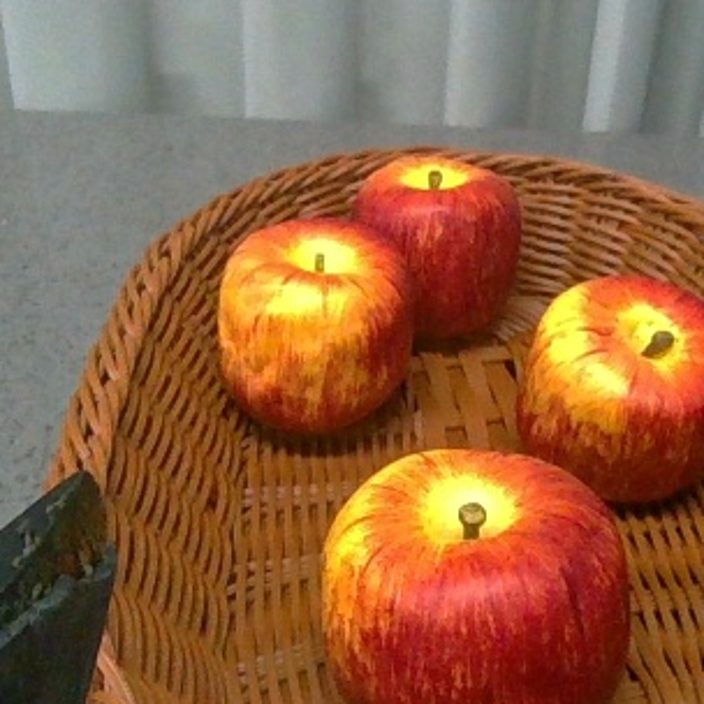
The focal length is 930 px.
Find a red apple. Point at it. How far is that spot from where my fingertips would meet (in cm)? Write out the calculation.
Where the fingertips would meet: pixel (474, 486), depth ≈ 10.2 cm
Red apple: pixel (452, 214), depth ≈ 34.3 cm
Ahead = object depth − fingertip depth = 34.3 − 10.2 = 24.1 cm
Right of the fingertips ≈ 1.3 cm
Down from the fingertips ≈ -5.0 cm
Distance = √(ahead² + right² + down²) = √(24.1² + 1.3² + (-5.0)²) = 24.6 cm
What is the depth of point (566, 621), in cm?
19.2
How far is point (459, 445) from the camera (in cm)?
32.8
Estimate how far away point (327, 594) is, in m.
0.210
